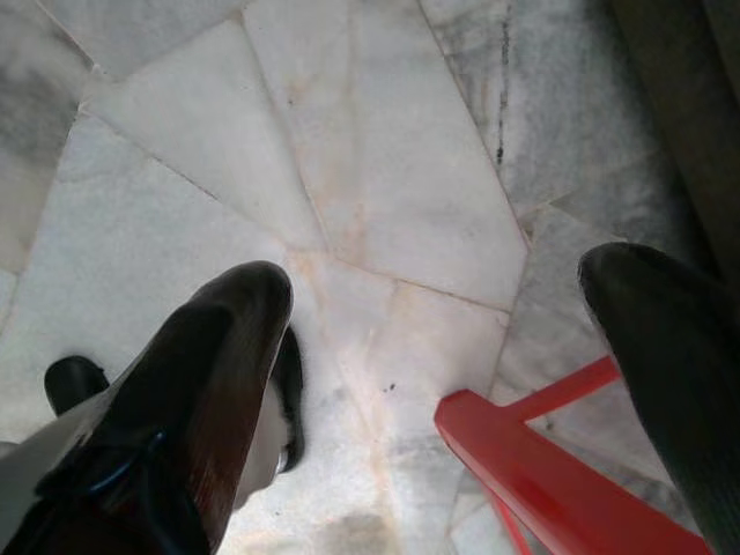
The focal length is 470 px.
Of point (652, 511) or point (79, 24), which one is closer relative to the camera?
point (652, 511)

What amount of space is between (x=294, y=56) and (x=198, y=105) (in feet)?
0.45

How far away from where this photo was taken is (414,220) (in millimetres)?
613

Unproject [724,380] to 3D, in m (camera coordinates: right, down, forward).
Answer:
(0.049, 0.015, 0.065)

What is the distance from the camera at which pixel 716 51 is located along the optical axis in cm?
44.1

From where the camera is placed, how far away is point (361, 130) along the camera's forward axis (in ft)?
1.98

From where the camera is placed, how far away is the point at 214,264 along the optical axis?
591 mm

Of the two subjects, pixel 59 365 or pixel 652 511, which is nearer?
pixel 652 511

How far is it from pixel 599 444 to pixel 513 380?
16.7 centimetres

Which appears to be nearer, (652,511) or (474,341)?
(652,511)

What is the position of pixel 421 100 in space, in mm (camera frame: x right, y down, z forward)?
(68, -224, 608)

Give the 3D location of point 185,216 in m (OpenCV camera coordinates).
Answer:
(-0.230, -0.069, 0.586)

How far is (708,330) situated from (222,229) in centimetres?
57.6

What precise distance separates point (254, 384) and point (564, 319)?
0.64 meters

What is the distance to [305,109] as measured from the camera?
0.59 meters

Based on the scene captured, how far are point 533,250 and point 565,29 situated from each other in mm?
300

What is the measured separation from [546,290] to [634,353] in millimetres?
584

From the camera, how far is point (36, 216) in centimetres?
57.1

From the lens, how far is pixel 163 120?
1.905 ft

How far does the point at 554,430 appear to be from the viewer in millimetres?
654

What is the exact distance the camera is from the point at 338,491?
0.62 meters
